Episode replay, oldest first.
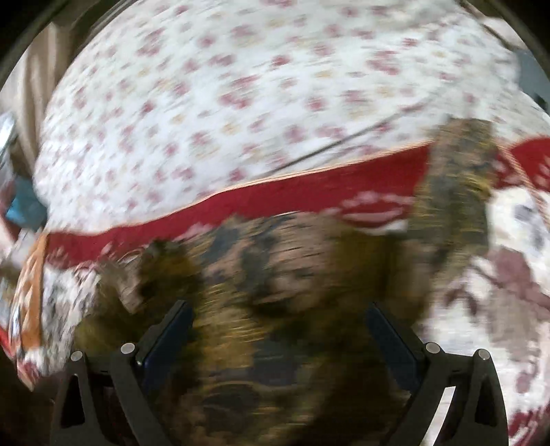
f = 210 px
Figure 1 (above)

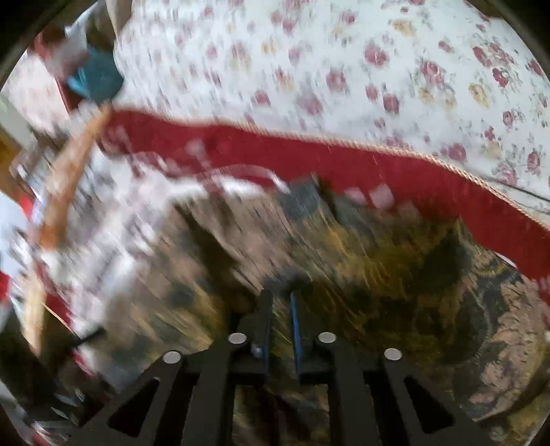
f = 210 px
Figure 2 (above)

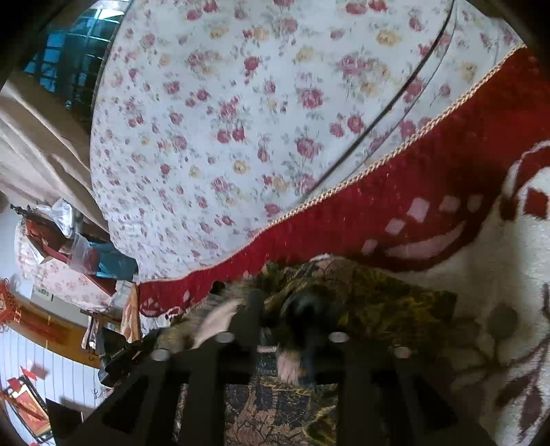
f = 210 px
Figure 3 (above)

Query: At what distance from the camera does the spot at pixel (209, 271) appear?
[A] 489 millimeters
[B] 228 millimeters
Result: [A] 489 millimeters
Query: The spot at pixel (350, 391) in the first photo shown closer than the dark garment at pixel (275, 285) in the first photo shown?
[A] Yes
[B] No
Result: [A] Yes
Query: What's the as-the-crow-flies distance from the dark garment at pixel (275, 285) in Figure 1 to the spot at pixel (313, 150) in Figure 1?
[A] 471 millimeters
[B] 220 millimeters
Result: [B] 220 millimeters
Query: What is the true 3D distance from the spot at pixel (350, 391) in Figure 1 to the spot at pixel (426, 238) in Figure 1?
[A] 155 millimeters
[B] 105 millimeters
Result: [A] 155 millimeters
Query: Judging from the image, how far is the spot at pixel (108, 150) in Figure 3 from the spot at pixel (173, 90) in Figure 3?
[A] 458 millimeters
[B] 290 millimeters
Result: [B] 290 millimeters
